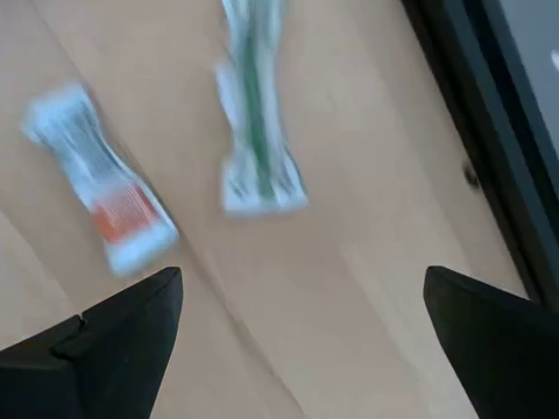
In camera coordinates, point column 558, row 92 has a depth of 18.6 cm.
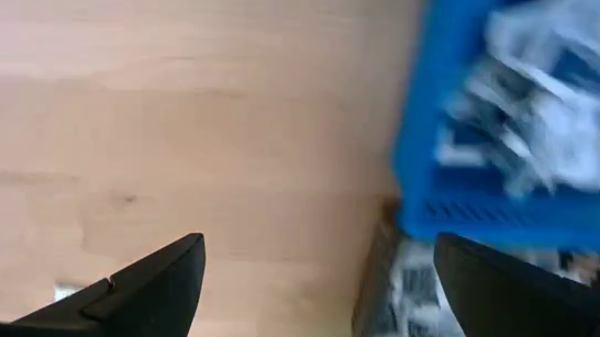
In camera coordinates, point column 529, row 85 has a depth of 15.6 cm.
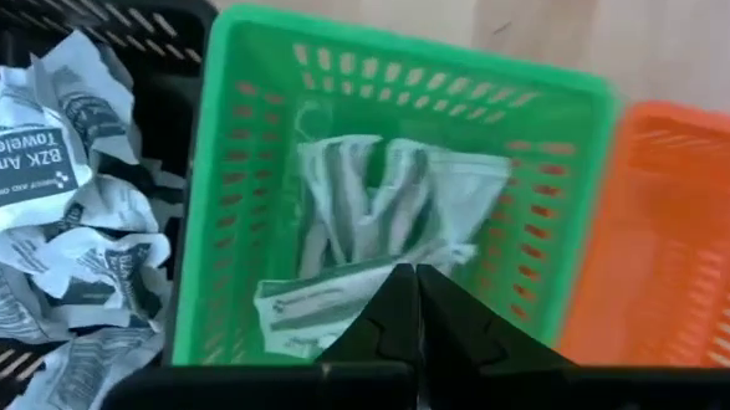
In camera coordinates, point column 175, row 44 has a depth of 13.5 cm.
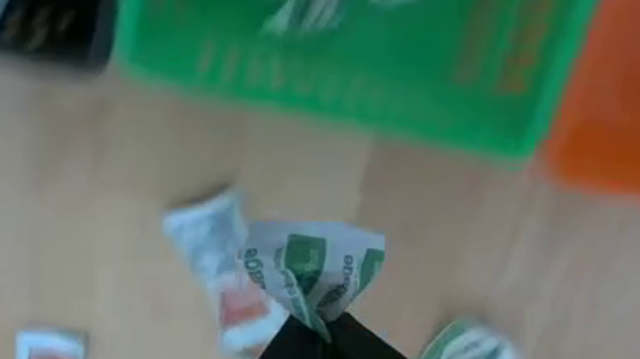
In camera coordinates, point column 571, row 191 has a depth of 22.0 cm.
